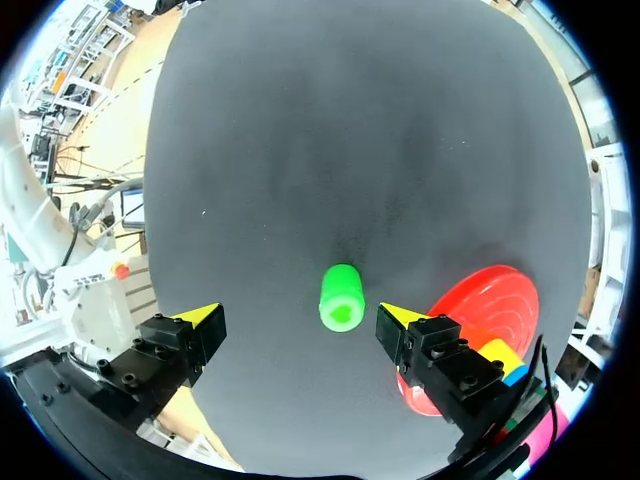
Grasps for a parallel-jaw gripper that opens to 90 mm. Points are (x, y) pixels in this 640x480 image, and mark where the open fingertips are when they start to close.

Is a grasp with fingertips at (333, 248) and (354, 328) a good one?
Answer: Yes

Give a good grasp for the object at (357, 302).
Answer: [[307, 287], [378, 291]]

